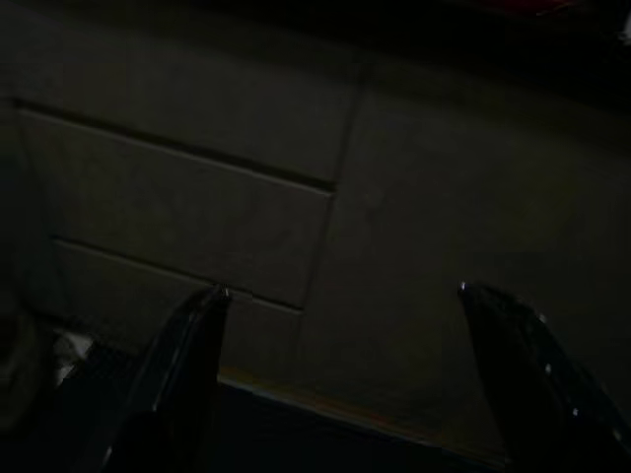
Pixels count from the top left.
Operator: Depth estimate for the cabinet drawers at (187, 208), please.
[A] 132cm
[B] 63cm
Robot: B
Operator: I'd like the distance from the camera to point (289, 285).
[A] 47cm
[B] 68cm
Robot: B
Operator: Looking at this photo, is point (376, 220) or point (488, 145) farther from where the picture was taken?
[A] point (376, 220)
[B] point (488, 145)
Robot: A
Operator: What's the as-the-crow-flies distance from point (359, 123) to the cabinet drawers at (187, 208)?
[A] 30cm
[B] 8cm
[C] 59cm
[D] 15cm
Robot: A
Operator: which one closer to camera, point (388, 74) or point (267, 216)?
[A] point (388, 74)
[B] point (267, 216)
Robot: A
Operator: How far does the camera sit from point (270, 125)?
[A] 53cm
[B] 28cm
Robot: A
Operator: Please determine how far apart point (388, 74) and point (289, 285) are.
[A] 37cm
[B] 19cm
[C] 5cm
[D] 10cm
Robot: A
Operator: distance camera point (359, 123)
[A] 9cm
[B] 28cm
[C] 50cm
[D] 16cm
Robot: C
